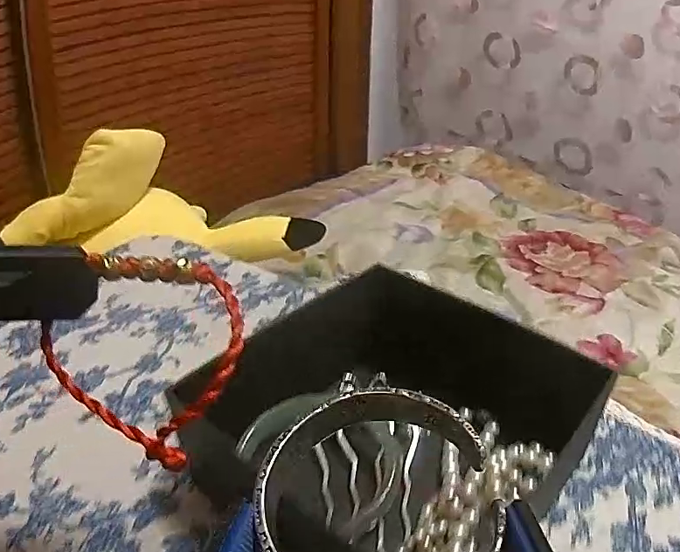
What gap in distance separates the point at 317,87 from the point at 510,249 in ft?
2.037

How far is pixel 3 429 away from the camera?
25.1cm

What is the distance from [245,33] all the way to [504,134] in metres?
1.284

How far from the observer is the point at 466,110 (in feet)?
6.856

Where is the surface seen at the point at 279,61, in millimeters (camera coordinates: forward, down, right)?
(1155, -492, -141)

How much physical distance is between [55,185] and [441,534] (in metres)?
0.863

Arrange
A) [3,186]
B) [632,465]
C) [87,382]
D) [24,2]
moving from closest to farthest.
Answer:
[632,465] < [87,382] < [24,2] < [3,186]

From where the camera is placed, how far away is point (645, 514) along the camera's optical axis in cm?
19.2

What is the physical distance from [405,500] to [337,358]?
8.3 cm

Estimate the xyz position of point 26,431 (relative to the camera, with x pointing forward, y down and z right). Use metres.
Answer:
(0.249, 0.076, -0.173)

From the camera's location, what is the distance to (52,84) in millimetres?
751

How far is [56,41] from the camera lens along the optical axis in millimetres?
728

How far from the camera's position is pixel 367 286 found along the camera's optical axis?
0.864 feet

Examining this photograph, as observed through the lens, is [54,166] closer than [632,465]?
No

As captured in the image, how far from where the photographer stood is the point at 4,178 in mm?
772

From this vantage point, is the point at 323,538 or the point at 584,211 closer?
the point at 323,538

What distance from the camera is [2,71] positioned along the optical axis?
0.705m

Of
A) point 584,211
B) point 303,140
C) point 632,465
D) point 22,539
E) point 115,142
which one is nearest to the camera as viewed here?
point 22,539

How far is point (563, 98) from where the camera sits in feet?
5.945

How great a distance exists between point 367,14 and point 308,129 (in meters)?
0.973

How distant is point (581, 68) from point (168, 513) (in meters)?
1.986

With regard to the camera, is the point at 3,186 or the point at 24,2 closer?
the point at 24,2

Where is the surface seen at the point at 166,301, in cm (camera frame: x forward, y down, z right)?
(35.5, 1.5, -11.8)
